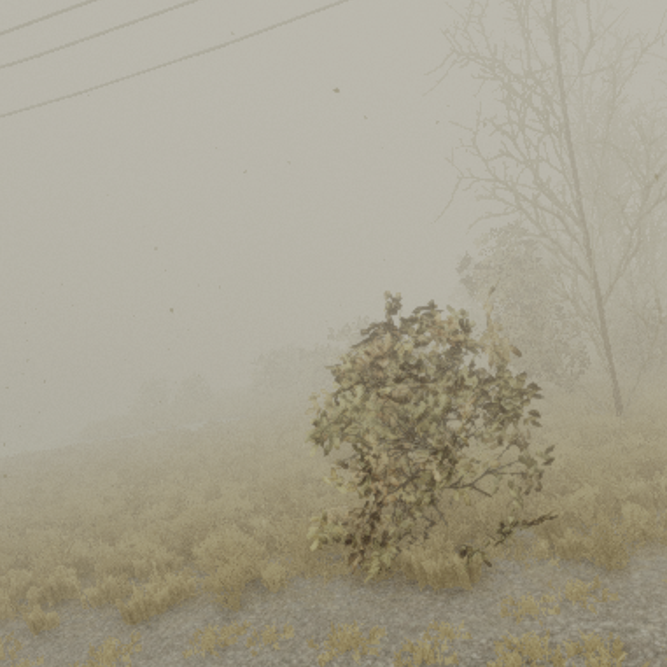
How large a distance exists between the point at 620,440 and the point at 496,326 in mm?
5062

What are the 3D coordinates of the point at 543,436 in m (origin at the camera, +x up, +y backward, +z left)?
(-2.20, -11.34, -4.32)

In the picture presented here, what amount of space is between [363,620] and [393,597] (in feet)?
1.71

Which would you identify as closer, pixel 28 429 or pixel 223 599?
pixel 223 599

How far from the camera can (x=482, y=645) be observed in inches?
189

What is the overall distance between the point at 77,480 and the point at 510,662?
16.5 meters

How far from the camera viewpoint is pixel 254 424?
66.2 feet

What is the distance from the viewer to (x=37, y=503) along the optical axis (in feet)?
48.6

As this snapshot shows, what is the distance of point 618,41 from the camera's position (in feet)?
65.3

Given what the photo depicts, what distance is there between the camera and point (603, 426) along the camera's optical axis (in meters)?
11.3

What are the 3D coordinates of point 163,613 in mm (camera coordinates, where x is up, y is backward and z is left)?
(-3577, -6752, 2151)

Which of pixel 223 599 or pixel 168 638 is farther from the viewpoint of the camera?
pixel 223 599

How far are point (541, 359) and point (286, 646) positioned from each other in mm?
12155

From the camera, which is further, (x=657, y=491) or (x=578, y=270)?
(x=578, y=270)

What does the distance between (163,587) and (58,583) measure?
6.93ft

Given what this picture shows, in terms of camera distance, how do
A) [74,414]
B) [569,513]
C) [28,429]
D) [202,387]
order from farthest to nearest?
1. [74,414]
2. [28,429]
3. [202,387]
4. [569,513]

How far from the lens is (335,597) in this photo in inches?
248

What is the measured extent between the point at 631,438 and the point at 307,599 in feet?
20.5

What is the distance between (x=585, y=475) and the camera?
7.86 metres

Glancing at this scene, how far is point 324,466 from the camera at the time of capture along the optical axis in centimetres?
1143

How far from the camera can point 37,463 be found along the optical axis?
864 inches

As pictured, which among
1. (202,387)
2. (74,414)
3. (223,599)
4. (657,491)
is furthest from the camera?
(74,414)
